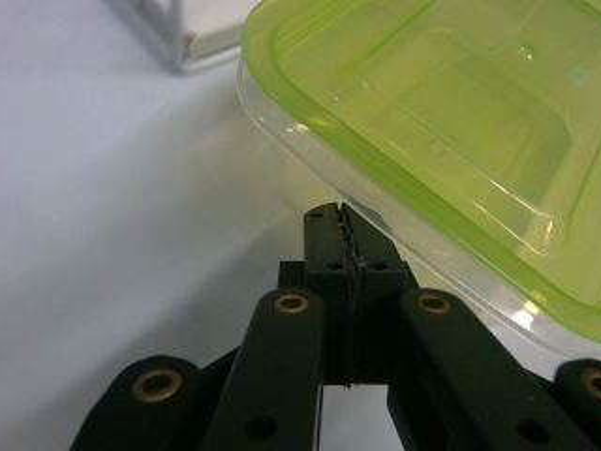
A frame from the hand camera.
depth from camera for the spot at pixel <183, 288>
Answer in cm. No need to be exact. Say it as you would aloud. eleven centimetres
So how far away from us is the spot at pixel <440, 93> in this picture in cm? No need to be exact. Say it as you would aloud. seventeen centimetres
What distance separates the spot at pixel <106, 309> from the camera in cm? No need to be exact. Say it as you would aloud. eleven centimetres
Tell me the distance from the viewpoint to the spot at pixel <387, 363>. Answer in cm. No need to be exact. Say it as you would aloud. eight centimetres
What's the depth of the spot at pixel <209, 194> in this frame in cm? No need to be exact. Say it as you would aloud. thirteen centimetres
